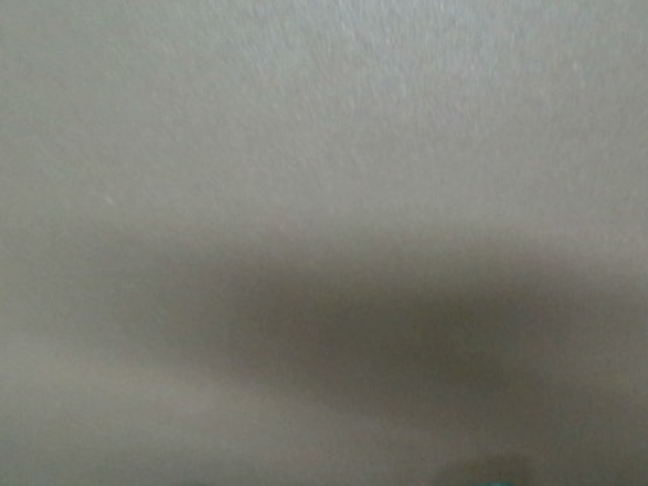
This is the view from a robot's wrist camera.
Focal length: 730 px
| pixel [324, 110] camera range | 0.172 meters |
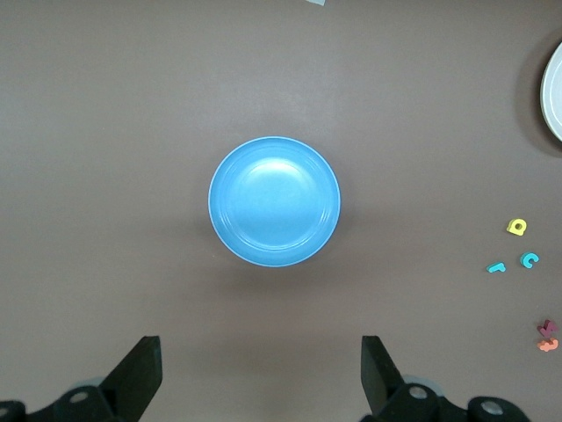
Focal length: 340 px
| pixel [93, 272] camera range | 0.550 meters |
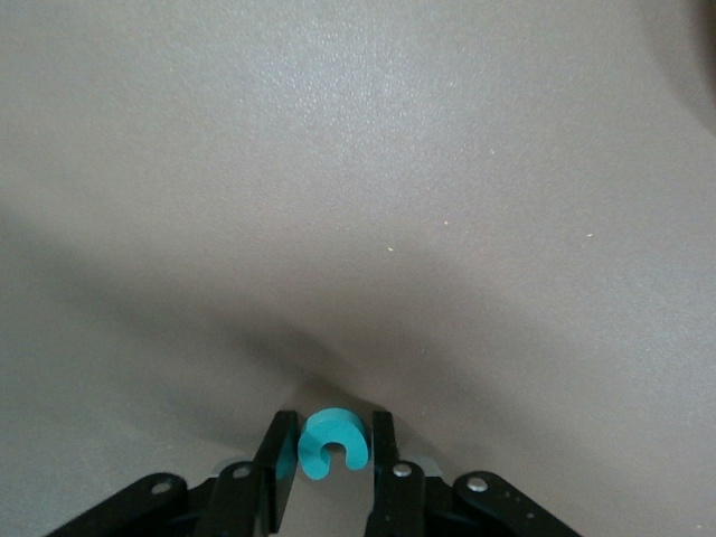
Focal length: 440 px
| pixel [427, 408] camera range | 0.158 meters |
